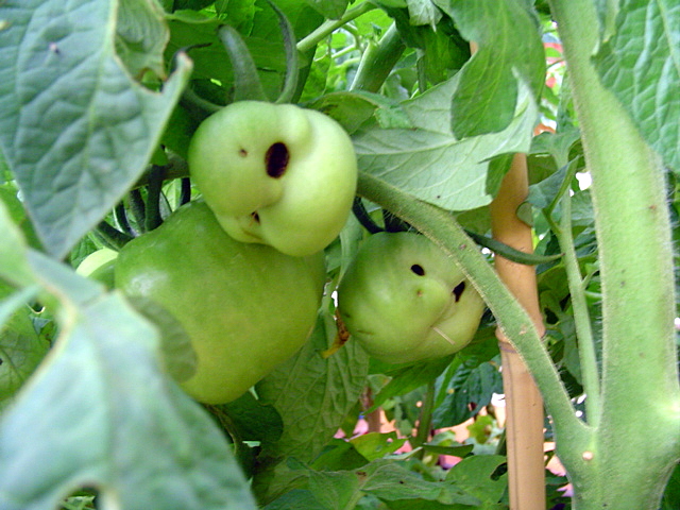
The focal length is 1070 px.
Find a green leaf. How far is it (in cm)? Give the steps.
Position in the image: (308, 404)
Endpoints: (264, 499), (334, 323)
Span in pixels = sqrt((334 - 264)**2 + (499 - 323)**2) = 189 px
Actual span ~ 8.9 cm
Depth = focal length * actual span / span in pixels = 1070 * 8.9 / 189 = 50.4 cm
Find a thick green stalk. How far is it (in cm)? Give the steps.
Position in the image: (490, 293)
Endpoints: (362, 172), (588, 446)
Span in pixels = sqrt((588 - 362)**2 + (446 - 172)**2) = 355 px
Actual span ~ 13.6 cm
Depth = focal length * actual span / span in pixels = 1070 * 13.6 / 355 = 41.0 cm
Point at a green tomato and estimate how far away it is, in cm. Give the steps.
Position in the image: (224, 298)
Endpoints: (141, 236), (294, 351)
Span in pixels = sqrt((294 - 141)**2 + (351 - 236)**2) = 191 px
Actual span ~ 6.9 cm
Depth = focal length * actual span / span in pixels = 1070 * 6.9 / 191 = 38.7 cm
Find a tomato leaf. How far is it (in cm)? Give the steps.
Position in the image: (442, 151)
Endpoints: (359, 162), (531, 136)
Span in pixels = sqrt((531 - 359)**2 + (162 - 136)**2) = 174 px
Actual span ~ 6.8 cm
Depth = focal length * actual span / span in pixels = 1070 * 6.8 / 174 = 41.8 cm
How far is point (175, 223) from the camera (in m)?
0.388
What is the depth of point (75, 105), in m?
0.308
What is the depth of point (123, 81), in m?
0.310
